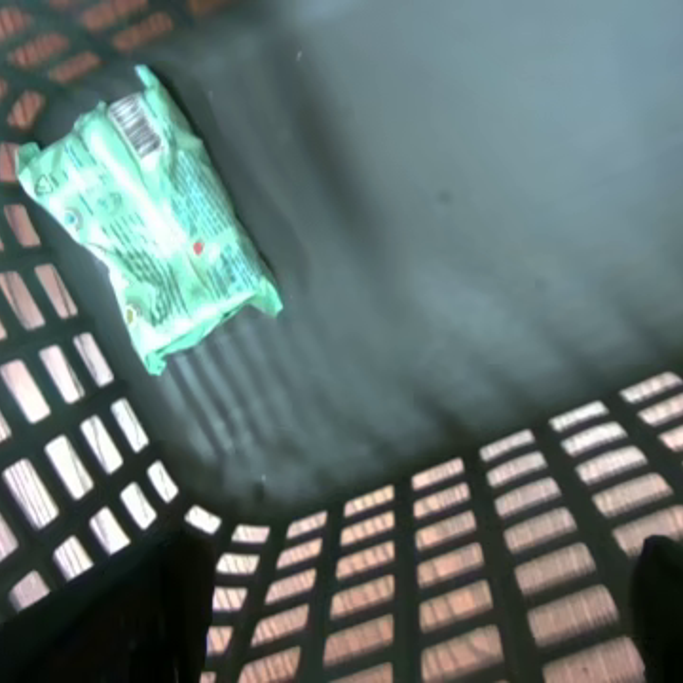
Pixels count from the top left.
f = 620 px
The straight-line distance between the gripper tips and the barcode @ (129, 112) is 25.0 centimeters.
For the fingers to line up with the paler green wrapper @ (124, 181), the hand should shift 12.9 centimeters to the left.
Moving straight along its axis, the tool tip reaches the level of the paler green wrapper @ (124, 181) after 20.5 centimeters.
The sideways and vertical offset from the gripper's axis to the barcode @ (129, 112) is 12.4 centimeters to the left and 4.5 centimeters up.
